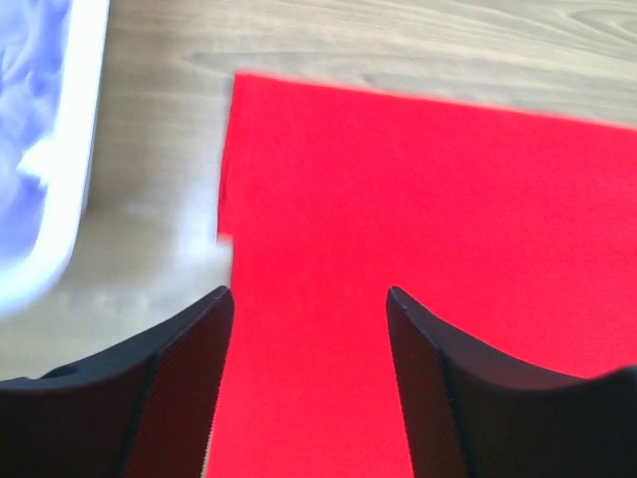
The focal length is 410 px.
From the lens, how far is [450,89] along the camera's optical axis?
29.3cm

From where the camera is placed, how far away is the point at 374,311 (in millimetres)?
284

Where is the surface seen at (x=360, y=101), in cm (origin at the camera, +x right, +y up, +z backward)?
(2.9, 9.6, -28.4)

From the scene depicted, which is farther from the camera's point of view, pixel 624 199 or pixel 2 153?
pixel 624 199

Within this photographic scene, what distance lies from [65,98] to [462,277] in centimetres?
25.9

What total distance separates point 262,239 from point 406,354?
17.6 cm

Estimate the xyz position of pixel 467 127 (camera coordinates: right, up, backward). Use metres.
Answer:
(0.109, 0.081, -0.294)

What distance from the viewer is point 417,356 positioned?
0.100 metres

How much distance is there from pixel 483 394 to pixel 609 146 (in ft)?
1.105

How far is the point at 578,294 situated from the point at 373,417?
0.596 feet

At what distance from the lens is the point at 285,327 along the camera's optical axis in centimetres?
27.6

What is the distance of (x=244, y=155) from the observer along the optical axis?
0.273 metres

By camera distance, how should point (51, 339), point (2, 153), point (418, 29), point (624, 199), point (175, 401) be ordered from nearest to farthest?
1. point (175, 401)
2. point (2, 153)
3. point (51, 339)
4. point (418, 29)
5. point (624, 199)

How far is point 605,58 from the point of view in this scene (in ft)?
1.016

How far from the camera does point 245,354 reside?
0.273 m

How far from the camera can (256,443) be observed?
0.277 m

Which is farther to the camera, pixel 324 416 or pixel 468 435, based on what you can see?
pixel 324 416

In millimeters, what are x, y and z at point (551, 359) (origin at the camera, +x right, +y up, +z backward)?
(177, -91, -301)

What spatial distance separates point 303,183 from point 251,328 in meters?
0.104

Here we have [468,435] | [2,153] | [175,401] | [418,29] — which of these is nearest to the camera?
[468,435]

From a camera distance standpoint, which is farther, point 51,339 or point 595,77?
point 595,77

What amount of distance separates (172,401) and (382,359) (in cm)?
21.5

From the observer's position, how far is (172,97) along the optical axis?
26.8 cm
